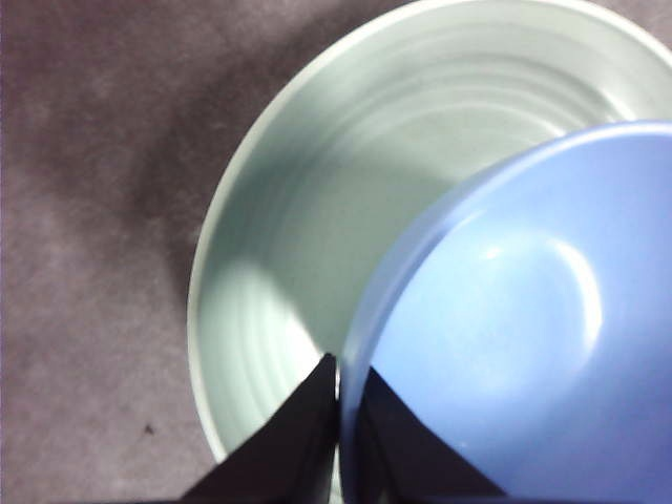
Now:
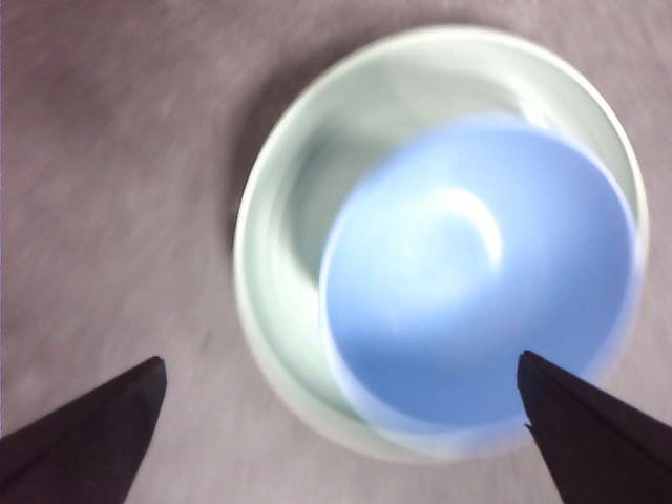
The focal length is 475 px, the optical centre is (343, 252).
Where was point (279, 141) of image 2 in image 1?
[249, 154]
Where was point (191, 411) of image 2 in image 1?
out of view
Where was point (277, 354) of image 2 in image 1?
hidden
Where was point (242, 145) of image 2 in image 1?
[197, 158]
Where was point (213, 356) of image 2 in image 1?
[152, 456]
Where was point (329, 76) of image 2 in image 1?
[324, 59]
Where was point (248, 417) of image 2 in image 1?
out of view
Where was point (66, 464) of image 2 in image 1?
on the gripper
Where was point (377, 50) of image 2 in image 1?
[395, 25]
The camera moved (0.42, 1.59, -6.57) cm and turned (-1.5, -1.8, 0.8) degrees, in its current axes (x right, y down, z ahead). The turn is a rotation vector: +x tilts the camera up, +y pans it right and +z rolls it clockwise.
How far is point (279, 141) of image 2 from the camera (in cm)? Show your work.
Match in image 1: (249, 154)
Lens distortion: small
Corrected for the turn = (249, 154) rotated by (1.5, 1.8, -0.8) degrees = (262, 143)
Shift in x = 262 - 279 = -17 px
Pixels from centre = 262 - 343 = -81 px
Depth = (focal length * move right - pixels from centre * move ahead) / shift = (475 * 0.42 - (-81) * (-6.57)) / (-17) = (199.5 - 532.17) / (-17) = -332.67 / (-17) = 19.6 cm
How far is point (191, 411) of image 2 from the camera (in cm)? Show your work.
Match in image 1: out of view, so can't triangulate
Depth ~ 23.9 cm
